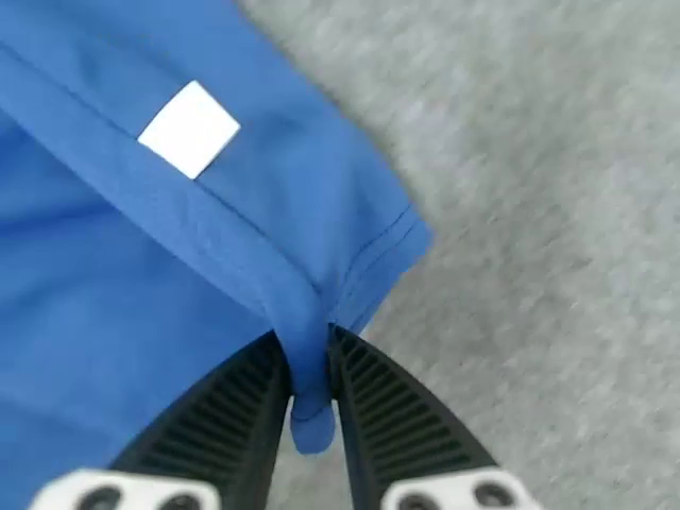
The distance between the lens and the surface at [573, 174] is 23.0cm.
Seen from the camera, the surface at [431, 353] lies at a depth of 22.1cm.
The estimated depth of the surface at [474, 204] from the camera is 21.6cm.
